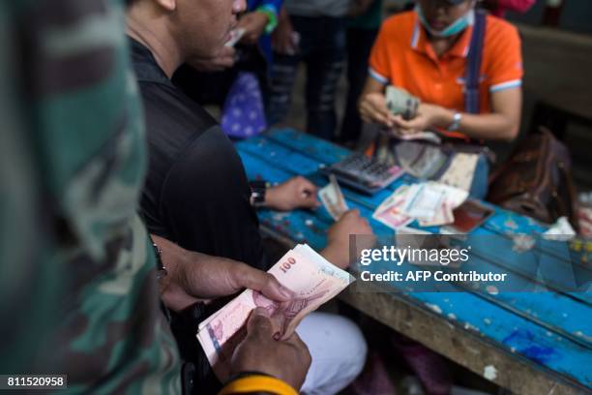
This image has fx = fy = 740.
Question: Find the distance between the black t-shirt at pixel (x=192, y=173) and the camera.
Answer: about 1.32 m

